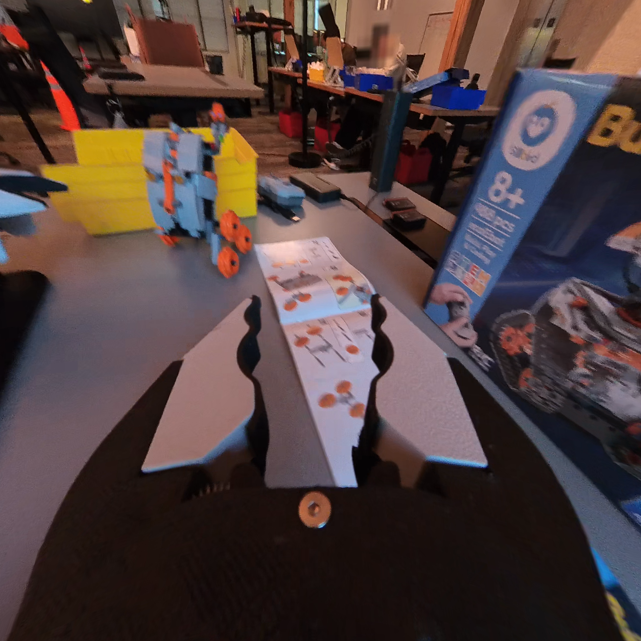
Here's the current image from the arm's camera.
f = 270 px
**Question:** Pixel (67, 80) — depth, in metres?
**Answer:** 1.432 metres

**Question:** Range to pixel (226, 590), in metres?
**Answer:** 0.041 metres

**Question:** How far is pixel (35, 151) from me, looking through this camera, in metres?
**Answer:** 2.832 metres

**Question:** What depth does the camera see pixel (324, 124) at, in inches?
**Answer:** 133.0 inches

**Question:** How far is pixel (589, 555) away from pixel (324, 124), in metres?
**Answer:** 4.149 metres

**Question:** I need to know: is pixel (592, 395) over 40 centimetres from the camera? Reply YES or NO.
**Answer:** NO

